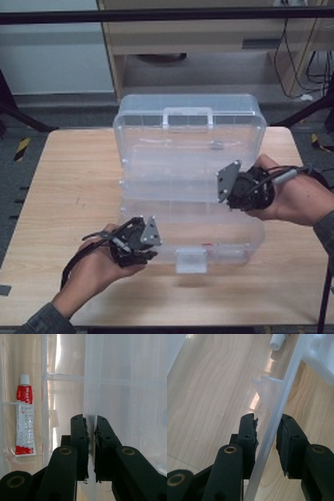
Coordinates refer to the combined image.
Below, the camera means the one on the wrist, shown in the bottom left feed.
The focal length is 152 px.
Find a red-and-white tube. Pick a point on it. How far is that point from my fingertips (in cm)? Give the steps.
Where the fingertips would meet: pixel (86, 429), depth ≈ 11.2 cm
Red-and-white tube: pixel (23, 415), depth ≈ 21.7 cm
Forward = object depth - fingertip depth = 21.7 - 11.2 = 10.5 cm
Right of the fingertips ≈ -8.2 cm
Down from the fingertips ≈ -1.1 cm
Distance = √(forward² + right² + down²) = √(10.5² + (-8.2)² + (-1.1)²) = 13.4 cm
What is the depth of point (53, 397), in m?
0.238
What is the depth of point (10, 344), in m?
0.228
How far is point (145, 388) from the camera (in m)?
0.210
